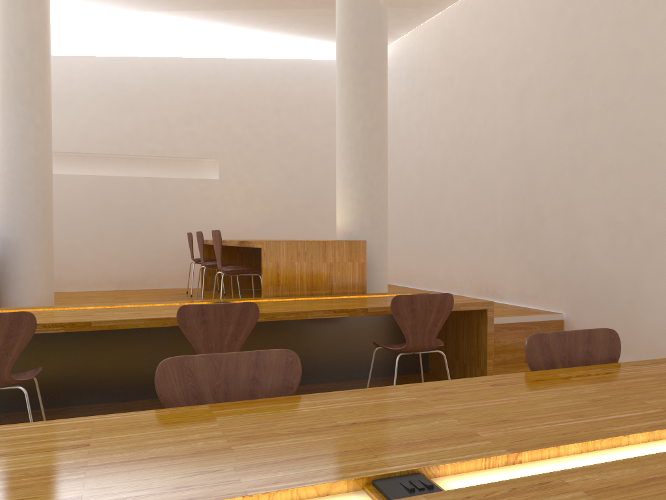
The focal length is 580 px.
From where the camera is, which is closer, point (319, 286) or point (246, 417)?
point (246, 417)

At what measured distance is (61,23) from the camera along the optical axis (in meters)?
6.84

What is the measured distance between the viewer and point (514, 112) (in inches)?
210

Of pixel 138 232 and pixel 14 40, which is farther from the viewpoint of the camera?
pixel 138 232

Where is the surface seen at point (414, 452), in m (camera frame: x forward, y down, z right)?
(1.07, 0.38, 0.15)

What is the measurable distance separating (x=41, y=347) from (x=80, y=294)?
129 inches

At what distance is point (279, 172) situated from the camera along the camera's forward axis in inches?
302

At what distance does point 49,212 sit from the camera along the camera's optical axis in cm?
512

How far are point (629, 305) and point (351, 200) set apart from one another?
2190 mm

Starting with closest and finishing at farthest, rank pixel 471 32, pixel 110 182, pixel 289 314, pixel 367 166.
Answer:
pixel 289 314, pixel 367 166, pixel 471 32, pixel 110 182

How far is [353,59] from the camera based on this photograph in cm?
460

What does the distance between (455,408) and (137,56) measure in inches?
269

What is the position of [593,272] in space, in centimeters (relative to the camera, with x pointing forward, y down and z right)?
(446, 17, 202)

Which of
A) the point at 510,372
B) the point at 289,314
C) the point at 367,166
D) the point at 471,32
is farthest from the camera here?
the point at 471,32

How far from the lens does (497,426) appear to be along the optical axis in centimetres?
122

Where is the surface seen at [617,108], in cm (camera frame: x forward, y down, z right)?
(423, -104, 209)

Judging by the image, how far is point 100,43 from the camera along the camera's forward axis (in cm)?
699

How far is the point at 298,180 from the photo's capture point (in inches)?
306

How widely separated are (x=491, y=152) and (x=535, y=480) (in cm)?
506

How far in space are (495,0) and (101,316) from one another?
470 cm

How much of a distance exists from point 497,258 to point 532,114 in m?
1.38

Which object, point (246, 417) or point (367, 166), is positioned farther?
point (367, 166)

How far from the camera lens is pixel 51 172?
16.9ft
